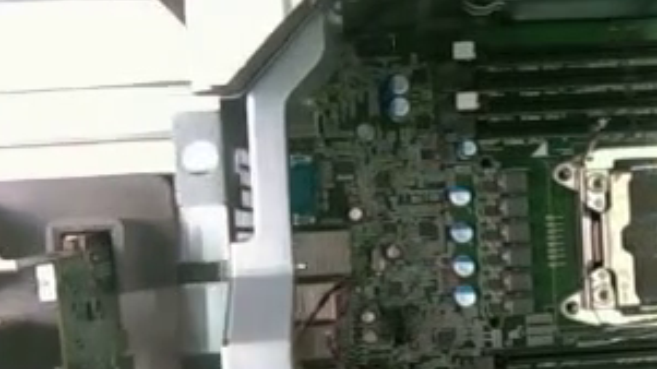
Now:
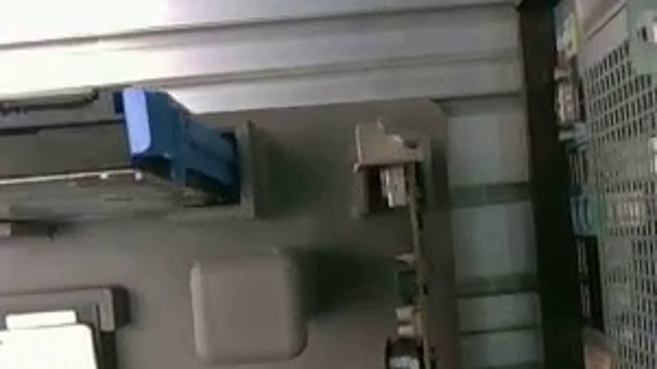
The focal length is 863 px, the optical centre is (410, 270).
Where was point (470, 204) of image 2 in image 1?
[200, 279]
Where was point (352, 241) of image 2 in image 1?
hidden
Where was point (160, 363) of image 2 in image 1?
out of view
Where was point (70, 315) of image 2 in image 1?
out of view
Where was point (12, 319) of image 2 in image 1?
out of view
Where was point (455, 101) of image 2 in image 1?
hidden
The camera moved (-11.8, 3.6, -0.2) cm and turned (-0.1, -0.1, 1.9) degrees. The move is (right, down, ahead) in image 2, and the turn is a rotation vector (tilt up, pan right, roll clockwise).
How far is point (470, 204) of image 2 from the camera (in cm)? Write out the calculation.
In image 1: (200, 279)
Lens distortion: small
Corrected for the turn = (200, 279) rotated by (0.1, 0.1, -1.9) degrees = (202, 284)
Parallax in x = 202 - 470 = -268 px
Pixels from centre = 202 - 410 = -208 px
Depth = (focal length · move right - pixels from centre · move ahead) / parallax = (863 · (-11.8) - (-208) · (-0.2)) / (-268) = (-10183.4 - 41.6) / (-268) = -10225 / (-268) = 38.2 cm
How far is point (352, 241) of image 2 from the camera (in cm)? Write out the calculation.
In image 1: hidden, so can't triangulate
Depth ≈ 37.1 cm
